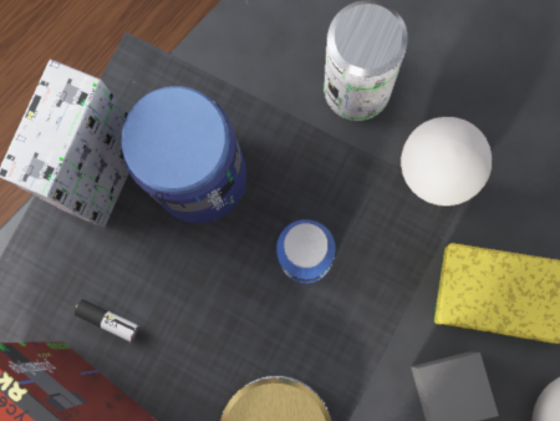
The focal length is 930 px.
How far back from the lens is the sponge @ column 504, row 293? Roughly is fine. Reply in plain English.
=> Close to 0.70 m.
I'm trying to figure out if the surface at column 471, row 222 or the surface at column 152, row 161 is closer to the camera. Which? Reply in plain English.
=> It looks like the surface at column 152, row 161 is nearer.
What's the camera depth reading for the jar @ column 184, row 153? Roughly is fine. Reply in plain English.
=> Roughly 0.60 m.
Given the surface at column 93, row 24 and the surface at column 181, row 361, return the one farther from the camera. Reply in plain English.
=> I think the surface at column 93, row 24.
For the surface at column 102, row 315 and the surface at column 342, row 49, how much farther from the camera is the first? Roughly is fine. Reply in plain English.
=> Just about 0.10 m.
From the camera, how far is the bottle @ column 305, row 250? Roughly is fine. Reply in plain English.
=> Roughly 0.65 m from the viewpoint.
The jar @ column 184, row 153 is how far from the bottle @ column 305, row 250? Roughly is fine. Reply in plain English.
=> I get 0.11 m.
